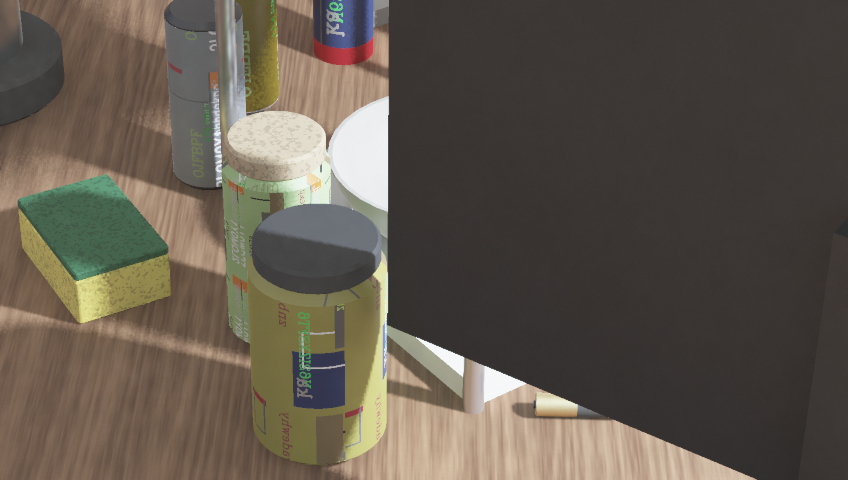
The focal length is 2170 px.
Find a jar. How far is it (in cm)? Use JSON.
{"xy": [318, 333], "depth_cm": 122.5}
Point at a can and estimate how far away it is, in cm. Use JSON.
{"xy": [197, 90], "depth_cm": 148.3}
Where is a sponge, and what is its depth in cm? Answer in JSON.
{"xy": [94, 248], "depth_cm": 140.0}
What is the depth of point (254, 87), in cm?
160.3
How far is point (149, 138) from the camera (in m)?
1.59
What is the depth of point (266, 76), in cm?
160.4
